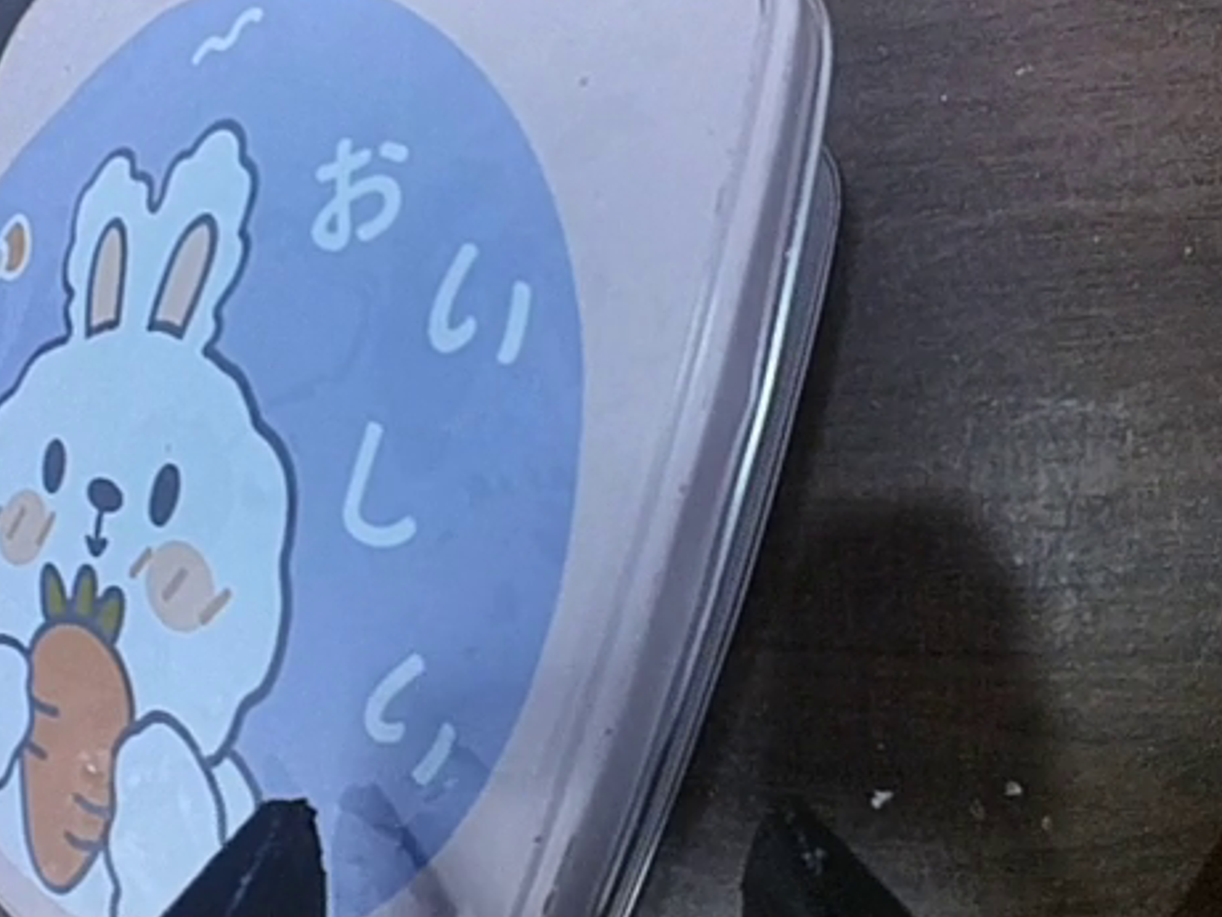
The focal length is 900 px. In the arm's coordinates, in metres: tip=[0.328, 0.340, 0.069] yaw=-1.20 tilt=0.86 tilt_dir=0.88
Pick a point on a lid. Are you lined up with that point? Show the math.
Lid: pixel (332, 375)
Where the gripper would land if lowered straight down: (528, 844)
Error right in the image ≈ -0.024 m
Error up in the image ≈ 0.059 m
Image right, in the arm's axes = (cos(yaw), sin(yaw)) = (cos(-1.20), sin(-1.20)) = (0.362, -0.932)
Image up, in the arm's axes = (-sin(yaw), cos(yaw)) = (0.932, 0.362)
Move = error right · image right + error up · image up = -0.024 · (0.362, -0.932) + 0.059 · (0.932, 0.362) = (0.046, 0.044) m
New position = tip + move = (0.328, 0.340) + (0.046, 0.044) = (0.374, 0.384) m
Distance to move = √(0.046² + 0.044²) = 0.064 m
Lined up (within 0.02 m)? 0.064 ≥ 0.02, so no
